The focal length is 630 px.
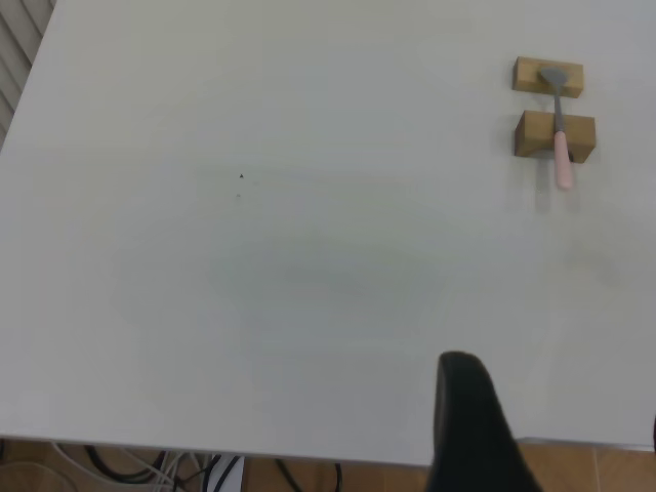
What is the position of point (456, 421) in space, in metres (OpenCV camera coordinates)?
(0.019, 0.026, 0.096)

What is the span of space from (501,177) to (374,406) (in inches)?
9.36

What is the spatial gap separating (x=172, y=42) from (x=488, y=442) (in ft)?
2.026

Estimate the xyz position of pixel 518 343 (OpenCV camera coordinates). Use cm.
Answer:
(14.4, 7.1, 49.7)

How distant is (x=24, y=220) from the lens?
539 millimetres

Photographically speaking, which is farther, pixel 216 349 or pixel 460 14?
pixel 460 14

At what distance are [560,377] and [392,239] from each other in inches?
6.77

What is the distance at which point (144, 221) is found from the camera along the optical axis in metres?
0.540

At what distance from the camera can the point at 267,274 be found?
52.1cm

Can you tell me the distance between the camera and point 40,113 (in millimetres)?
590

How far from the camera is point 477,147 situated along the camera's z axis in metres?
0.580

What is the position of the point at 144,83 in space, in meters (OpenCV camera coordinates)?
(-0.183, -0.164, 0.608)

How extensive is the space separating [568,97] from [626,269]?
18.2 centimetres

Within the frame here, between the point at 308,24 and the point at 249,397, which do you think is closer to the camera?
the point at 249,397

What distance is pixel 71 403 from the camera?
0.471m

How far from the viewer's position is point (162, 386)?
47.7 centimetres

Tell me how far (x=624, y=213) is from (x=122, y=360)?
0.436 m

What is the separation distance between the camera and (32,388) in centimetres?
47.6

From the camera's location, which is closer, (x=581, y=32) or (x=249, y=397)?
(x=249, y=397)

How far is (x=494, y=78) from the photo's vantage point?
617 mm

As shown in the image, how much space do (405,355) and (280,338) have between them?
99mm
